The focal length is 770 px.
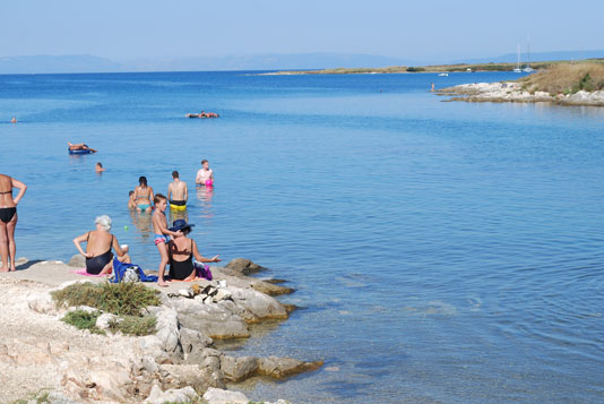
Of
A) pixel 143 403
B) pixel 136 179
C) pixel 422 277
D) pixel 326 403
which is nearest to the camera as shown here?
pixel 143 403

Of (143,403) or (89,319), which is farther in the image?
(89,319)

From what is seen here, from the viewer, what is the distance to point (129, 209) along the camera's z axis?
2429 cm

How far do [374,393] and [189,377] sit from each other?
102 inches

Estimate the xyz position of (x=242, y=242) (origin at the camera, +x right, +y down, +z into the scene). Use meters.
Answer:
(-1.55, 1.06, 20.00)

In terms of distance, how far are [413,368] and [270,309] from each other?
3482 millimetres

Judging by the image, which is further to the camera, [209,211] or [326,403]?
[209,211]

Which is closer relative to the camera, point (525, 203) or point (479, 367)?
point (479, 367)

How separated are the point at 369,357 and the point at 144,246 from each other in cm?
928

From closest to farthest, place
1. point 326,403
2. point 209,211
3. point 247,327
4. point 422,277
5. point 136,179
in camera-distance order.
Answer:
point 326,403 < point 247,327 < point 422,277 < point 209,211 < point 136,179

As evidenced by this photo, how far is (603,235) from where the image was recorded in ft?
64.6

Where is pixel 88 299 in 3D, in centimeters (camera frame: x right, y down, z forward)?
(-335, 153, 1205)

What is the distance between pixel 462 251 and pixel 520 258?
1.44 metres

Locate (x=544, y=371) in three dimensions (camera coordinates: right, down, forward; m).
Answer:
(3.60, 2.52, 11.33)

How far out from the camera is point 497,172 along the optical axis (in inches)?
1260

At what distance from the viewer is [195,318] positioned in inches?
522

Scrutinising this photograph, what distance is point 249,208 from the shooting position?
80.9 ft

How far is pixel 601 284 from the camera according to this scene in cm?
1534

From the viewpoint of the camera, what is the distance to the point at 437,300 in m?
14.8

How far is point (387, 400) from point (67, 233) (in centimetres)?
1298

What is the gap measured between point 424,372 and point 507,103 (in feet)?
229

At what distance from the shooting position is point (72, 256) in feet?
58.0

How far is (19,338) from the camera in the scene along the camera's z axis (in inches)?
398
